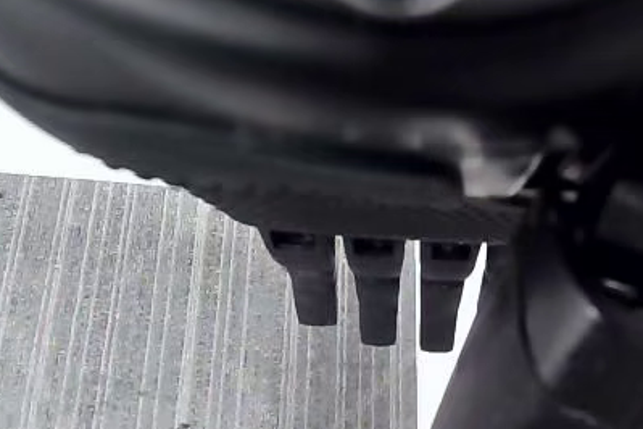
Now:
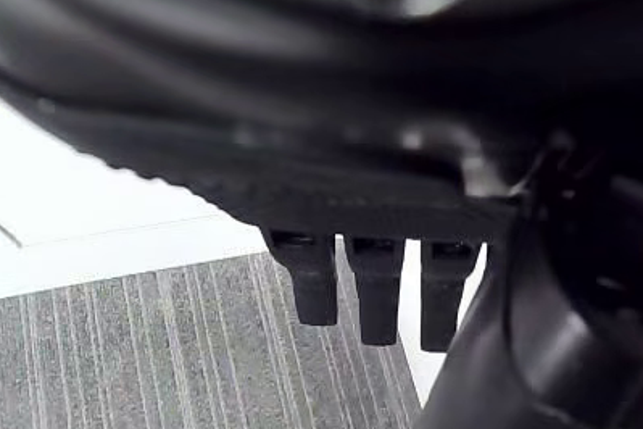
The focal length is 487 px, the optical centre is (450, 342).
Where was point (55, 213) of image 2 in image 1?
hidden
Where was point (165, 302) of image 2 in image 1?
[200, 222]
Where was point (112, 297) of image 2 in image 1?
[151, 204]
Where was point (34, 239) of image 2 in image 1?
hidden
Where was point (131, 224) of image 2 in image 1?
hidden
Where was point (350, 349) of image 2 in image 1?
hidden
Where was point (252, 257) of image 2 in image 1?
hidden
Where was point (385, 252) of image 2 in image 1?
on the gripper
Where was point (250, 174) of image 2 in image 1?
on the gripper
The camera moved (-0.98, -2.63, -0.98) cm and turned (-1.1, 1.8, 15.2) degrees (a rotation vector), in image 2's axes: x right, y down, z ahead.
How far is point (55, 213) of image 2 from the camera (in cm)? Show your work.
Match in image 1: hidden, so can't triangulate
Estimated depth ≈ 54.5 cm
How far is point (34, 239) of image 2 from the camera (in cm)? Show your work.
Match in image 1: hidden, so can't triangulate
Estimated depth ≈ 57.5 cm
